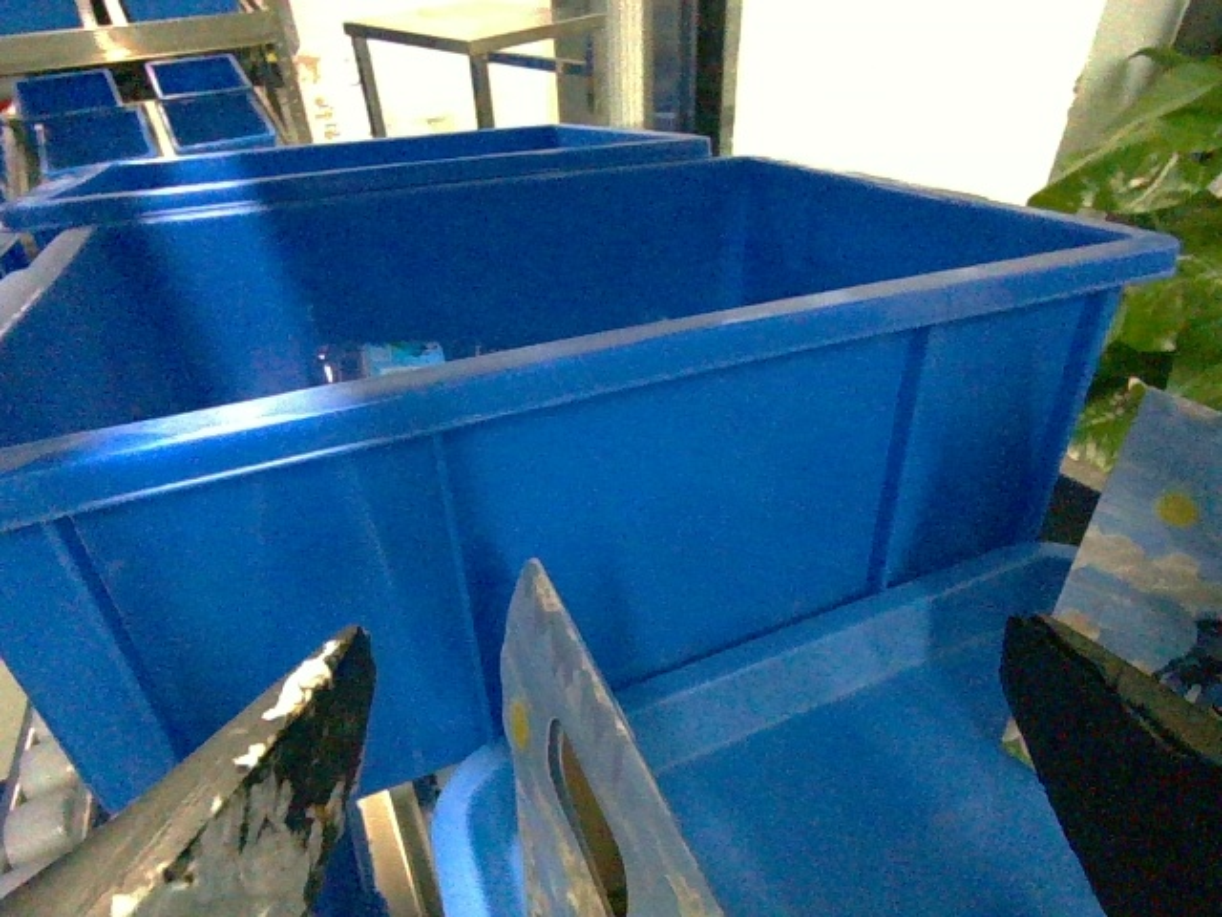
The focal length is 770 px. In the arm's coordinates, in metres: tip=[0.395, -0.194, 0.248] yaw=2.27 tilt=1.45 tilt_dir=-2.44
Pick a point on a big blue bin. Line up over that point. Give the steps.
Big blue bin: pixel (753, 392)
Going straight down, the gripper lands at: (682, 832)
Gap right in the image ≈ 0.036 m
Gap up in the image ≈ 0.171 m
Image right, in the arm's axes = (cos(yaw), sin(yaw)) = (cos(2.27), sin(2.27)) = (-0.644, 0.765)
Image up, in the arm's axes = (-sin(yaw), cos(yaw)) = (-0.765, -0.644)
Move = gap right × image right + gap up × image up = 0.036 × (-0.644, 0.765) + 0.171 × (-0.765, -0.644) = (-0.154, -0.083) m
New position = tip + move = (0.395, -0.194) + (-0.154, -0.083) = (0.241, -0.277) m
Length of the move = √((-0.154)² + (-0.083)²) = 0.175 m
Already lined up (within 0.02 m)? 0.175 ≥ 0.02, so no
